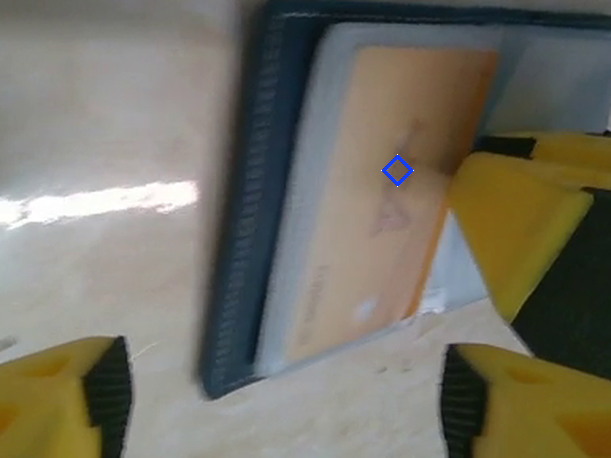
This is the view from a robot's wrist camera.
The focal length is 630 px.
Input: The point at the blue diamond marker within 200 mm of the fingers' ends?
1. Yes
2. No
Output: 1
